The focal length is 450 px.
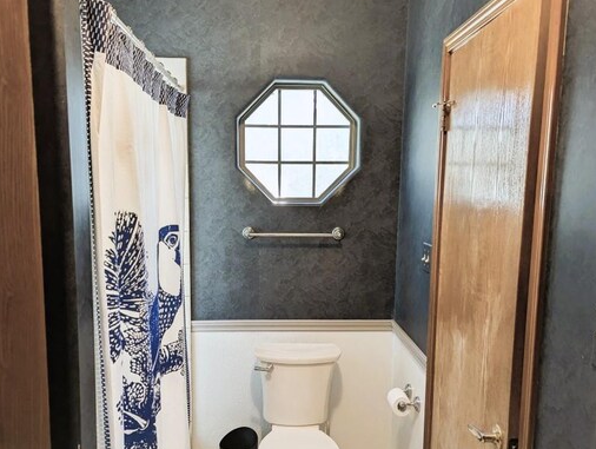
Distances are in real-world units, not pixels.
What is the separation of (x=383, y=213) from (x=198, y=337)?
1.20 metres

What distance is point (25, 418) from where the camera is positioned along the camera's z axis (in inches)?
24.5

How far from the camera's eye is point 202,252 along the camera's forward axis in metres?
2.40

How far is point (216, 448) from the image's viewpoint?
245cm

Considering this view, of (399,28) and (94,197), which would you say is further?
(399,28)

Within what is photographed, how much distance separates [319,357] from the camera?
224 centimetres

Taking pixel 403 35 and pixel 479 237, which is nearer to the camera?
pixel 479 237

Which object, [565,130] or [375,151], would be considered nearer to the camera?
[565,130]

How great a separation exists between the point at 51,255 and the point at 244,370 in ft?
6.44

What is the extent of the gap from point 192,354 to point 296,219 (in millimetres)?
919

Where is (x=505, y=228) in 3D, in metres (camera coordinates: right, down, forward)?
(0.54, 0.01, 1.17)

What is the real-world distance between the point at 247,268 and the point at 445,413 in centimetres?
123

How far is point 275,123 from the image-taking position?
7.92 feet

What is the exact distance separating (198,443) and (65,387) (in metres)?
2.07

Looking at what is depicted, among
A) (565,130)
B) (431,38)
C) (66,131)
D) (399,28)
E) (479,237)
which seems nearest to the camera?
(66,131)

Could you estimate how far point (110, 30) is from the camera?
3.90ft

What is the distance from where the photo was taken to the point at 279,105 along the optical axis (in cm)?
241

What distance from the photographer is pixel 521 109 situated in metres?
1.11

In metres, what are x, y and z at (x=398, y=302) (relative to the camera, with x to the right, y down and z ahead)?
(0.53, 0.41, 2.36)

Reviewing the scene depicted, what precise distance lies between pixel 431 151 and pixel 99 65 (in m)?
1.28

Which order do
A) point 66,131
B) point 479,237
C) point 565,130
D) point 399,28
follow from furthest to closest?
point 399,28, point 479,237, point 565,130, point 66,131

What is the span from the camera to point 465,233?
145 centimetres

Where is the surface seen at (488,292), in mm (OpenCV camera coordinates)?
(531, 191, 1258)
